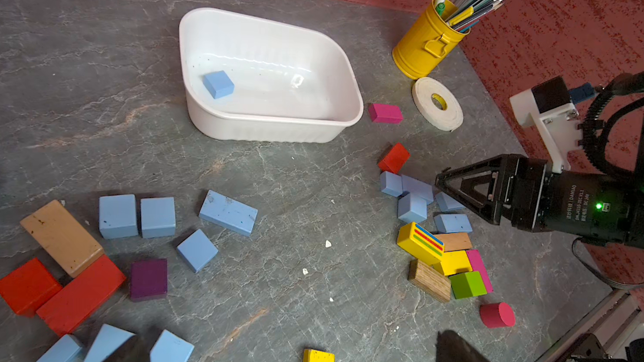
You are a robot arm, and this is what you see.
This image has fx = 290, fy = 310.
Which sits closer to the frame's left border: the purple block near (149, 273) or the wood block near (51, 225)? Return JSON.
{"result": "the wood block"}
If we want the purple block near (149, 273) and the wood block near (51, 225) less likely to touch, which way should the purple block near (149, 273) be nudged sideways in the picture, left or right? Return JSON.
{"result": "right"}
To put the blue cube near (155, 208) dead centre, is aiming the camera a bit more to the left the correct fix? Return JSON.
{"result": "yes"}
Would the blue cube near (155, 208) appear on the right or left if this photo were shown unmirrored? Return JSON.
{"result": "left"}
